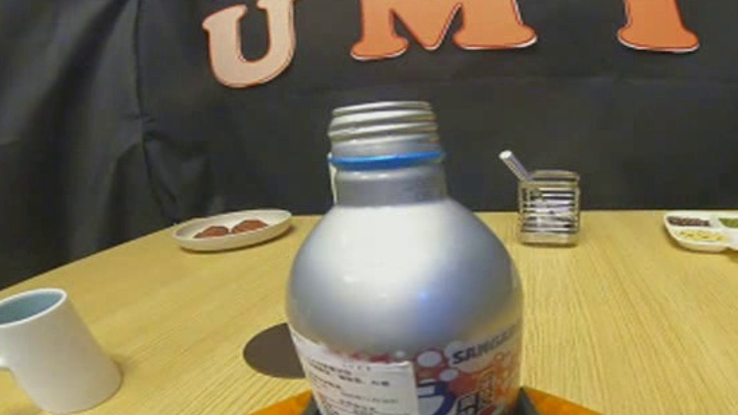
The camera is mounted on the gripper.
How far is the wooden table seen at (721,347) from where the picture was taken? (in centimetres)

22.4 cm

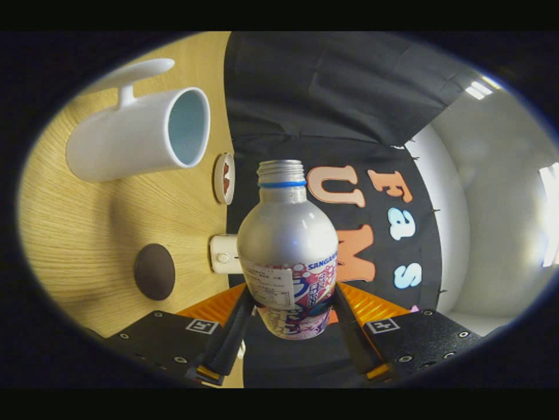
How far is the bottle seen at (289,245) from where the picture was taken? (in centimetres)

9.8 cm

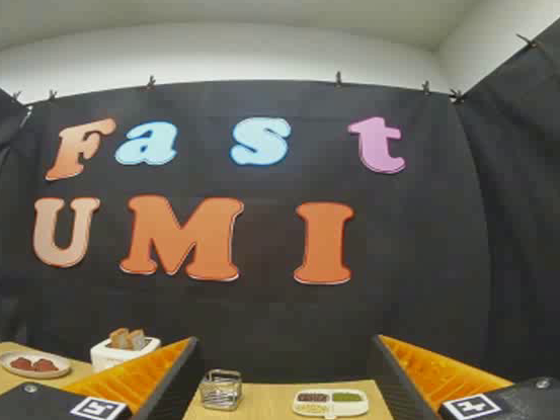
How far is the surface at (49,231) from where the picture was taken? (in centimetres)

98.4 cm

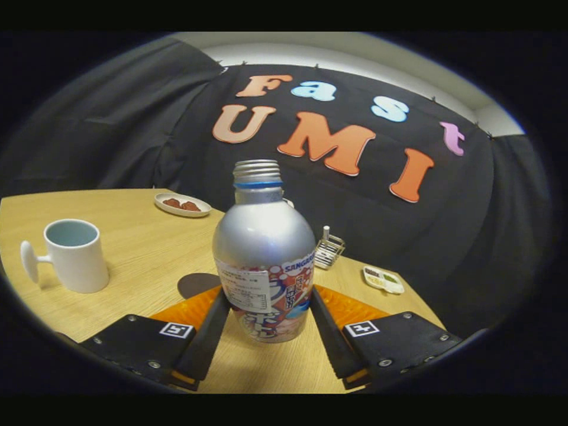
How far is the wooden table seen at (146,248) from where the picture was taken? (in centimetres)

29.9 cm

